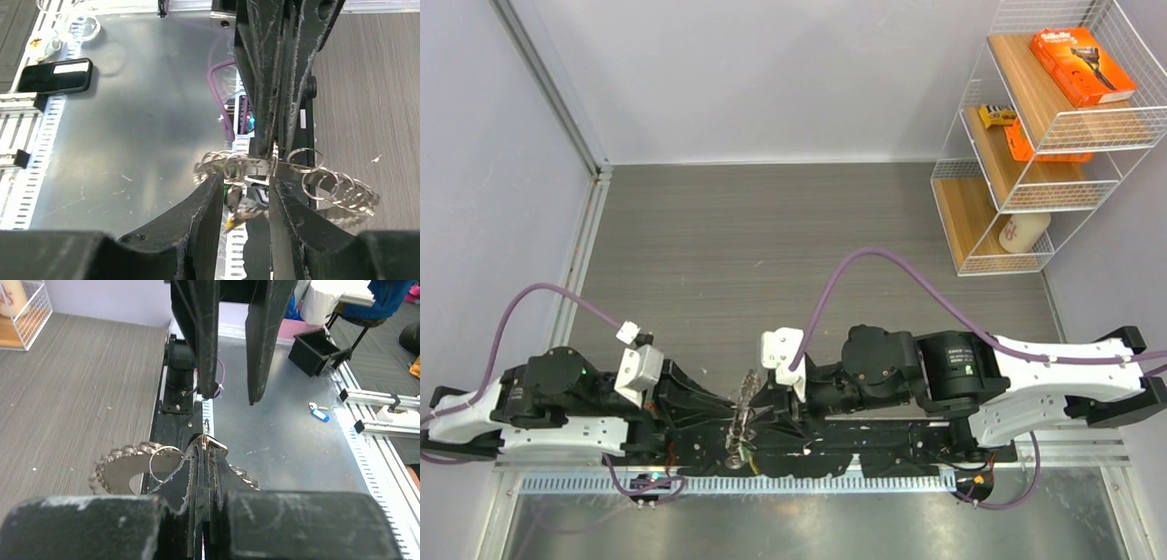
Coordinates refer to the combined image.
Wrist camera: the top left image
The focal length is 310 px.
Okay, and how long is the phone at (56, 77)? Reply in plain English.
About 0.152 m, I think.

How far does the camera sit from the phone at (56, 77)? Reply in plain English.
Close to 0.605 m.

